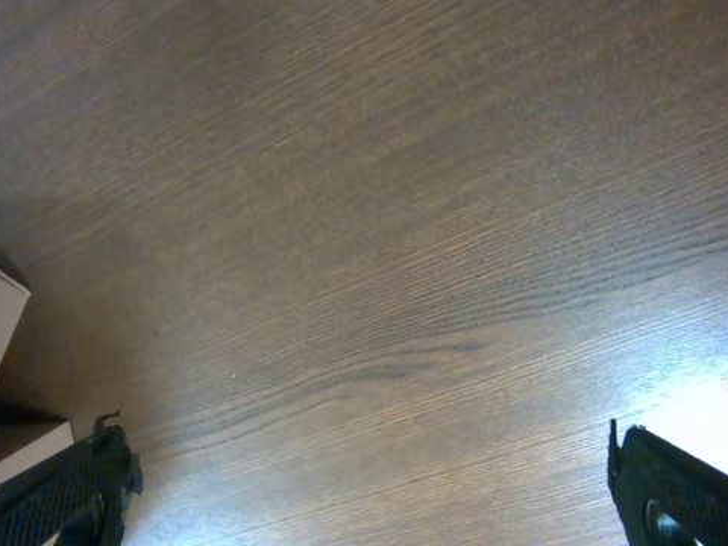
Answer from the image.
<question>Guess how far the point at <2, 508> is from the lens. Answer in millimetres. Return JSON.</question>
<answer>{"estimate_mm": 64}</answer>
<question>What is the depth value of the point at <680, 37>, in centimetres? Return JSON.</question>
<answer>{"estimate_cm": 26.1}</answer>
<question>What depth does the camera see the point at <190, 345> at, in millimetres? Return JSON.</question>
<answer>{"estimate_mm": 353}</answer>
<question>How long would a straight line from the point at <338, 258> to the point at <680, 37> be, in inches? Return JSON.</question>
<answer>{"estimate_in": 9.1}</answer>
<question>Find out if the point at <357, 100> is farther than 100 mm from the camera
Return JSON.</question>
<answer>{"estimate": true}</answer>
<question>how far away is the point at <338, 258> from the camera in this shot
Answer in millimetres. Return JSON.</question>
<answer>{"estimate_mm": 320}</answer>
